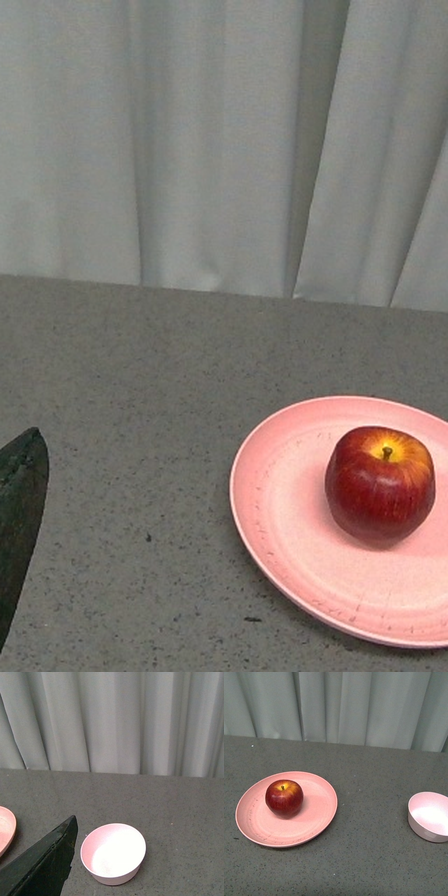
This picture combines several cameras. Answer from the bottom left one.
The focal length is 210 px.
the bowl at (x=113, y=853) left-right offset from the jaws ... 2.6 inches to the left
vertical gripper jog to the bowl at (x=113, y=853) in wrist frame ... 11.4 inches down
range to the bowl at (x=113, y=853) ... 17.0 inches
